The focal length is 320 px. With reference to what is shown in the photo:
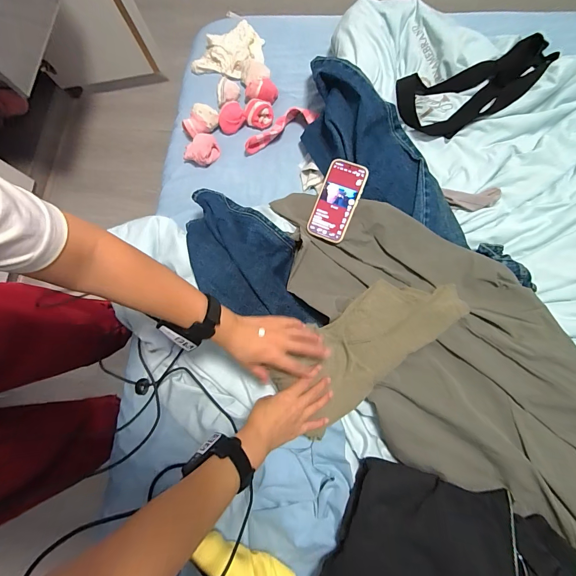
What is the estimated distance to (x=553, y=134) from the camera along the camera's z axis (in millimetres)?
688

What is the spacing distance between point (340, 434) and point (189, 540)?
0.32 m

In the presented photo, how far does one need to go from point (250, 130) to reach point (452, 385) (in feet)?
2.37

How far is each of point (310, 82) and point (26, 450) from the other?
982mm

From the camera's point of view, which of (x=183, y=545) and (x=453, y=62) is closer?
(x=183, y=545)

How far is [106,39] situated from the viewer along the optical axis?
3.551 ft

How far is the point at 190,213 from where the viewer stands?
731mm

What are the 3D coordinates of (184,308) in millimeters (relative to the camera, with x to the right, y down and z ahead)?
(-135, 24, 427)

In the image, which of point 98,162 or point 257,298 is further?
point 98,162

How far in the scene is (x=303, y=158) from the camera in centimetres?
74.3

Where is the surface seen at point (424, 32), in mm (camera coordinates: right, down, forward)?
(335, -629, 725)

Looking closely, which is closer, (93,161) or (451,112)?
(451,112)

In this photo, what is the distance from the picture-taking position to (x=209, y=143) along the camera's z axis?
73.5 cm

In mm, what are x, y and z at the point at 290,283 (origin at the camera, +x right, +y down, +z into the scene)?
(7, -13, 640)

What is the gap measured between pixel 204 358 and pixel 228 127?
1.803 feet

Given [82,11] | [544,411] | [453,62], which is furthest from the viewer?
[82,11]

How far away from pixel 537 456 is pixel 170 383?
2.201 ft

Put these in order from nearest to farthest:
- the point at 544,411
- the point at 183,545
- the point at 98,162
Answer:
the point at 183,545 → the point at 544,411 → the point at 98,162

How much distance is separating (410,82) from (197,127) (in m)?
0.53

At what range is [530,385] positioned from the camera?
0.58 m

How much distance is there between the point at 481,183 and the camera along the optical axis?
689mm

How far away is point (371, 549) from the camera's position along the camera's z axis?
0.52 m

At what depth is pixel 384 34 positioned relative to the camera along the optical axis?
0.69 meters
